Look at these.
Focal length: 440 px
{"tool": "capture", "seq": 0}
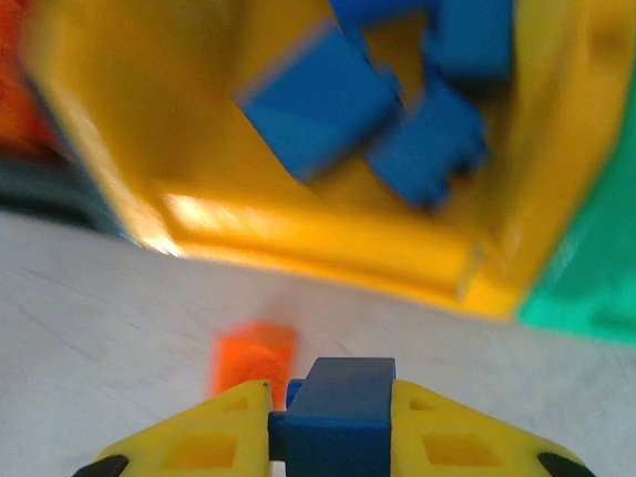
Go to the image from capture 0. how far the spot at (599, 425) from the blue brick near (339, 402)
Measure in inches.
4.6 inches
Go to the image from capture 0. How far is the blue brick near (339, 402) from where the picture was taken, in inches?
3.1 inches
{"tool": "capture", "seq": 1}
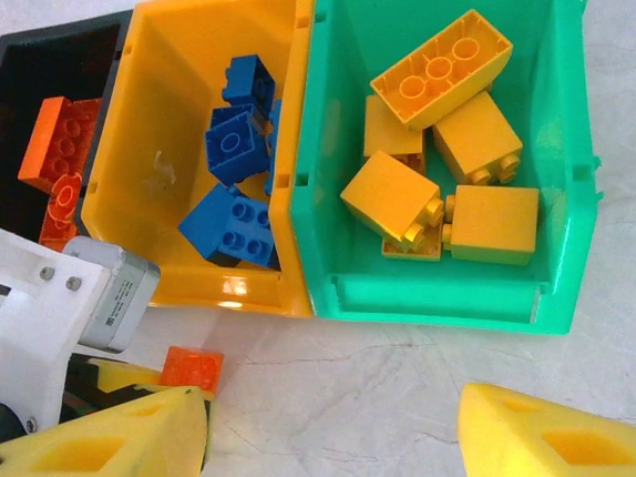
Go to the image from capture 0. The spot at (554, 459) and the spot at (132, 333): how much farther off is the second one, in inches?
5.0 inches
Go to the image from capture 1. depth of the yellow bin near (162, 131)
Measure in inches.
10.9 inches
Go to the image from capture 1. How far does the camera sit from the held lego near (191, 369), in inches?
9.8 inches
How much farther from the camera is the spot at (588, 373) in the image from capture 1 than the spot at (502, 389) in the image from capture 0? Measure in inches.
2.2 inches
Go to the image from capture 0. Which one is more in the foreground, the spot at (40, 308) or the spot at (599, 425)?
the spot at (599, 425)
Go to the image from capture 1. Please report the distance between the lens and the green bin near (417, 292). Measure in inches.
8.0 inches
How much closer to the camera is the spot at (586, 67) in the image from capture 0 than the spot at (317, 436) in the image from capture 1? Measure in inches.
6.6 inches
